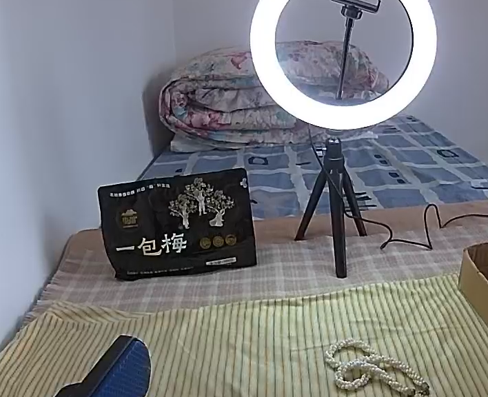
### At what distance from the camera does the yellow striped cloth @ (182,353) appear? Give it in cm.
48.3cm

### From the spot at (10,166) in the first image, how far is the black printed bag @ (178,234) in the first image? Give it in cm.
29.1cm

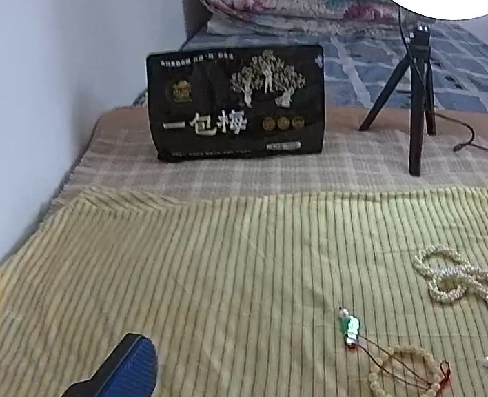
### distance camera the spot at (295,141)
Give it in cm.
57.5cm

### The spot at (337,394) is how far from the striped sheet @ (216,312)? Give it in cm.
12.8cm

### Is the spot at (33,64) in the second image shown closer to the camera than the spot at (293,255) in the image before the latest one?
yes

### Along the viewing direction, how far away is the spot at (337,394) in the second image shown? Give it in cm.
29.2cm

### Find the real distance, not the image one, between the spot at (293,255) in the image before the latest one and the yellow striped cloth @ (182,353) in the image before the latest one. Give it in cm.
26.8cm

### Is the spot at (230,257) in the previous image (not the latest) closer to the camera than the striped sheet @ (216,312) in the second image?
no

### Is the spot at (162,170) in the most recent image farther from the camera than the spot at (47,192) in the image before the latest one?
no

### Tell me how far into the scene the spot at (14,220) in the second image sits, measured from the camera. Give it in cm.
44.8cm

